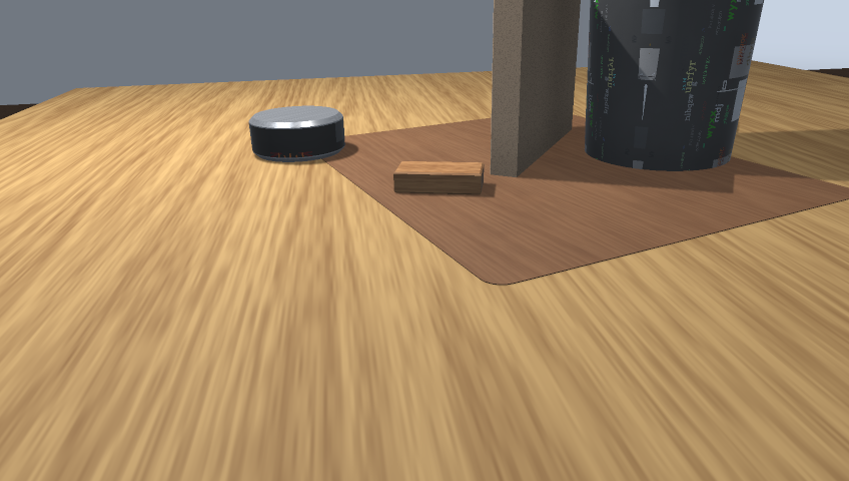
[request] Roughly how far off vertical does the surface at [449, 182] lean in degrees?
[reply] 0
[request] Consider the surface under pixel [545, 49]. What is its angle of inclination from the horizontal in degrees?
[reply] 90
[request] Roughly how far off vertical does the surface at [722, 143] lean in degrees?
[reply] 2
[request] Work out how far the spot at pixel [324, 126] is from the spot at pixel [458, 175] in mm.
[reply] 156
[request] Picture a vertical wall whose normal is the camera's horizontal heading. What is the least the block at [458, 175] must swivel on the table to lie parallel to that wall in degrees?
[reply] 9
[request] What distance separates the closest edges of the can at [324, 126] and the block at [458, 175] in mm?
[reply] 98
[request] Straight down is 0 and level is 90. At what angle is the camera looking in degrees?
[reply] 67
